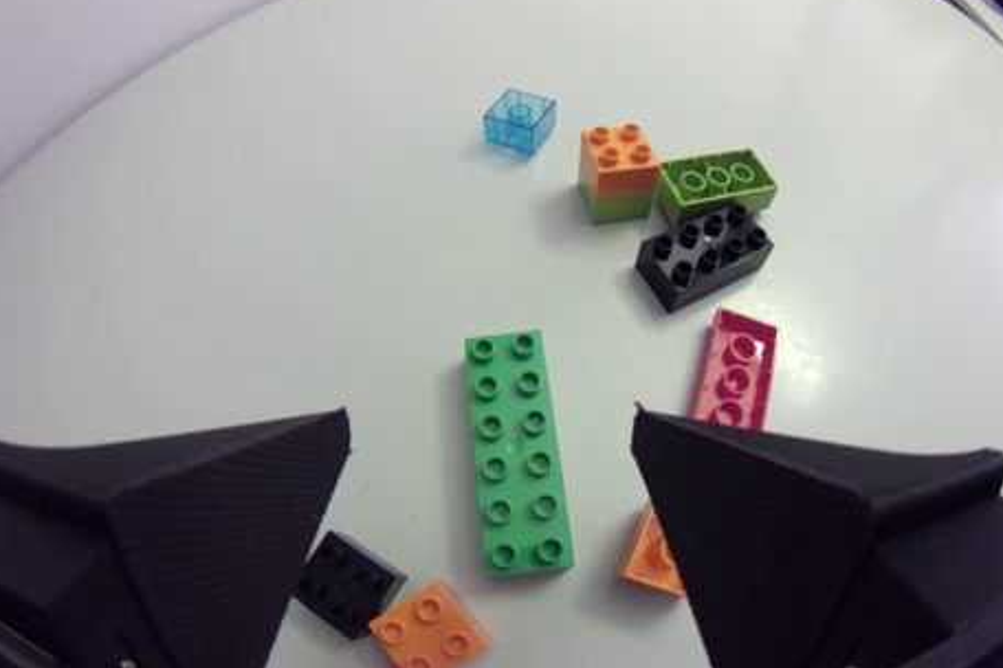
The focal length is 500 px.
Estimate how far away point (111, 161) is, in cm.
34.0
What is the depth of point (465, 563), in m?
0.172
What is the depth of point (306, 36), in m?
0.400
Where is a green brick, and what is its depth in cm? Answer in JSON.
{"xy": [522, 508], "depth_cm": 16.4}
